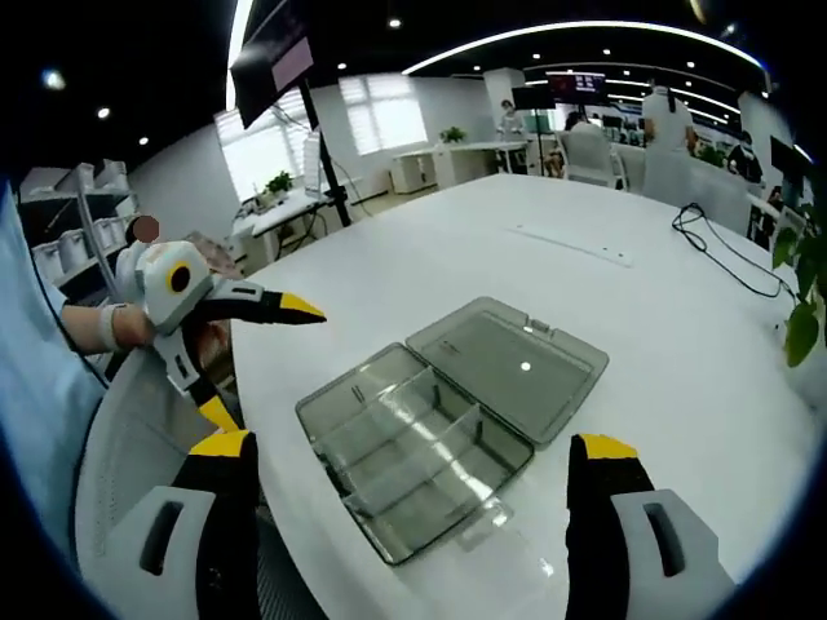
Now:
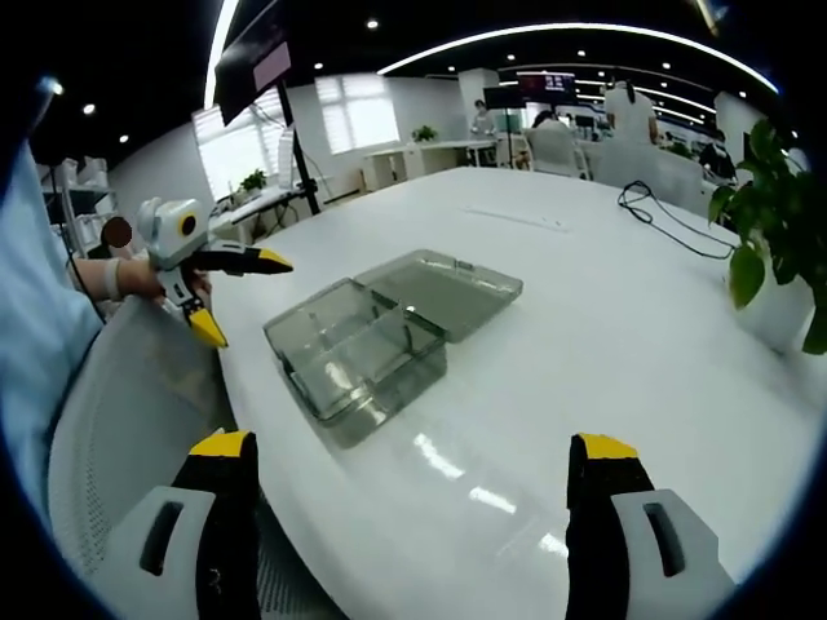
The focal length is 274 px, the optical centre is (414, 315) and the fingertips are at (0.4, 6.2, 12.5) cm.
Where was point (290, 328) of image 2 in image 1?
[330, 408]
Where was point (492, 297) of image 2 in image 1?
[576, 372]
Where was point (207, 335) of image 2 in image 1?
[220, 428]
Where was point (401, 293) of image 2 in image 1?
[467, 367]
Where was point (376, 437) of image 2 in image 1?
[442, 549]
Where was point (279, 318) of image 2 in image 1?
[315, 394]
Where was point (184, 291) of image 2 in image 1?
[187, 366]
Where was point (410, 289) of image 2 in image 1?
[477, 358]
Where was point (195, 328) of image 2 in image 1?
[209, 422]
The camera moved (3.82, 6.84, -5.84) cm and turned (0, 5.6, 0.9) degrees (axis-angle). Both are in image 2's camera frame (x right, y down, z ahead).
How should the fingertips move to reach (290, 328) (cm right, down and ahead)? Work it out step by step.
In image 1: (330, 408)
Lens distortion: small
Corrected for the turn = (330, 408) rotated by (0, -5.6, -0.9) degrees = (301, 413)
Parallax in y = 413 - 328 = 85 px
Pixels from centre = 413 - 315 = 98 px
Depth = (focal length * move down - pixels from centre * move ahead) / parallax = (274 * 6.84 - 98 * (-5.84)) / 85 = (1874.16 - (-572.32)) / 85 = 2446.48 / 85 = 28.8 cm
Right of the camera: about -14.1 cm
Down from the camera: about 1.5 cm
From the fingertips = (right, down, depth) - fingertips = (-14.1, 1.5, 28.8) - (0.4, 6.2, 12.5) = (-14.5, -4.7, 16.3) cm
Between the fingers? no
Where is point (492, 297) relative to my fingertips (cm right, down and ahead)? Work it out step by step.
In image 1: (576, 372)
Lens distortion: too large to triangulate
Depth: about 27.3 cm
Right of the camera: about 8.0 cm
Down from the camera: about -1.9 cm
From the fingertips = (right, down, depth) - fingertips = (8.0, -1.9, 27.3) - (0.4, 6.2, 12.5) = (7.6, -8.1, 14.8) cm
Between the fingers? no
